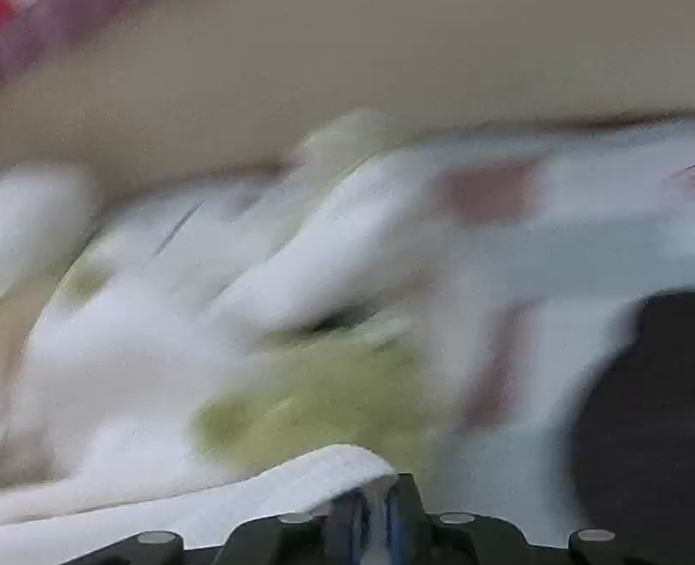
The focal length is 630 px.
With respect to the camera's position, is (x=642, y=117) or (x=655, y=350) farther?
(x=642, y=117)

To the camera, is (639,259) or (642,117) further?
(642,117)

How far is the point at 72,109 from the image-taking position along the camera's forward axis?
0.51m

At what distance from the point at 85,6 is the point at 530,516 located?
0.45 metres

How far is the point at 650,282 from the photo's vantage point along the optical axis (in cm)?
28.2

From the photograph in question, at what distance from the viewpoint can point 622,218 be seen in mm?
323

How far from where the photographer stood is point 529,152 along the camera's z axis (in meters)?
0.40

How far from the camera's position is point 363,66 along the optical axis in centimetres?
42.5

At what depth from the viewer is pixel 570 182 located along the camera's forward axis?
0.36m

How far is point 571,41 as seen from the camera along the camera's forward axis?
0.37 meters

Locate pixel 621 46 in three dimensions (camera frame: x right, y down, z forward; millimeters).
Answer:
(171, -155, 359)

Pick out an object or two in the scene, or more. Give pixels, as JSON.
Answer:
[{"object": "white knitted garment", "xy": [112, 346]}]

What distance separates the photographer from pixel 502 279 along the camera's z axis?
0.33m

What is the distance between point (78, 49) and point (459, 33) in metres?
0.30

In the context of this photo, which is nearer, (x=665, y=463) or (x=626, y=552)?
(x=626, y=552)

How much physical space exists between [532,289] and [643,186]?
10.1cm

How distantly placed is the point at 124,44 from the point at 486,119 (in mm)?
282

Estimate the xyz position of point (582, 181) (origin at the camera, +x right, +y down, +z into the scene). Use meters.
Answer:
(0.140, -0.063, 0.361)
